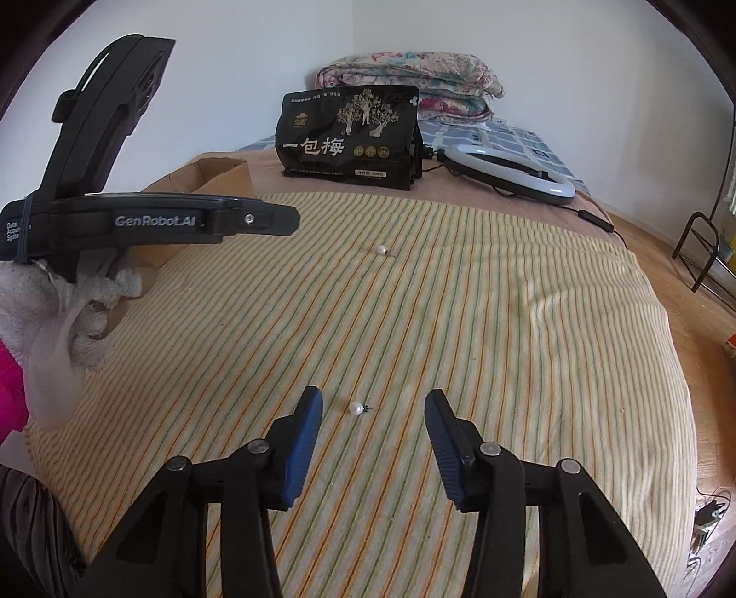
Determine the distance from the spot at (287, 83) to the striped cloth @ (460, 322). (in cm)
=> 114.9 centimeters.
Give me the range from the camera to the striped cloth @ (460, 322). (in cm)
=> 20.0 centimeters.
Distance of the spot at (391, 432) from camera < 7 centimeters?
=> No.
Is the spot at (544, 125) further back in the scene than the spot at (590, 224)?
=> Yes.
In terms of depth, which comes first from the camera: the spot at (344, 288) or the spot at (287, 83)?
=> The spot at (344, 288).
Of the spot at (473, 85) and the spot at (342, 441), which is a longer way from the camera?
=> The spot at (473, 85).
